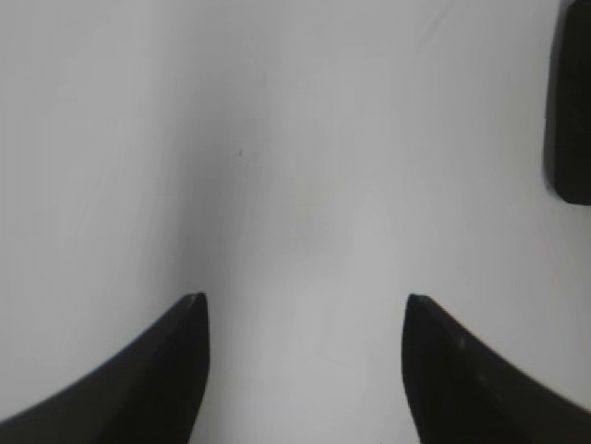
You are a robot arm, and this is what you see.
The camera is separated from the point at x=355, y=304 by 0.297 metres.
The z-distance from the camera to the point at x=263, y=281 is 0.300 metres.
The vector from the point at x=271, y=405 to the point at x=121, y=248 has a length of 0.143 metres.
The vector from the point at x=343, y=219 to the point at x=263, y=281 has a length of 0.067 metres.
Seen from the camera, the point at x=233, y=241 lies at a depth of 0.302 metres.
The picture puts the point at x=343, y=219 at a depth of 0.300 metres.
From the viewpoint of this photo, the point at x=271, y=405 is 0.295 metres away.
